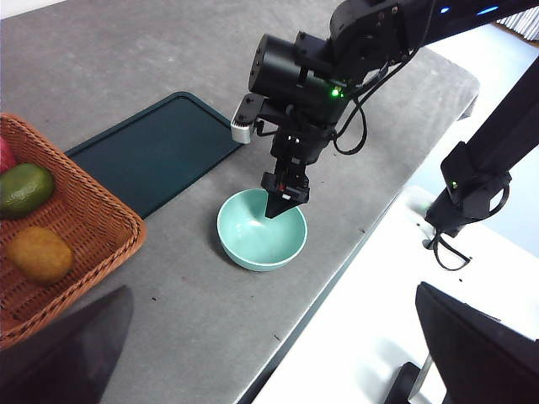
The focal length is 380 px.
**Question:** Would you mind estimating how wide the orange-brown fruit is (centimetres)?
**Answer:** roughly 7.0 cm

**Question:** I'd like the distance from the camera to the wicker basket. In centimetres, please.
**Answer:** Maybe 49.2 cm.

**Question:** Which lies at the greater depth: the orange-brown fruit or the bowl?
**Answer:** The bowl sits farther back.

